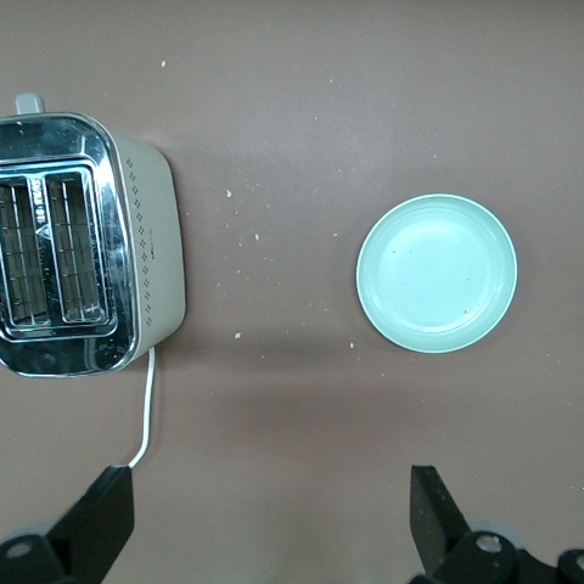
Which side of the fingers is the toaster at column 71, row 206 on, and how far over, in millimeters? left 214 mm
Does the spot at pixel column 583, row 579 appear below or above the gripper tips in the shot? below
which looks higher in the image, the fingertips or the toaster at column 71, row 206 the toaster at column 71, row 206
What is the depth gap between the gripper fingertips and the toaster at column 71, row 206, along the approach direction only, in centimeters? ~29.9 cm
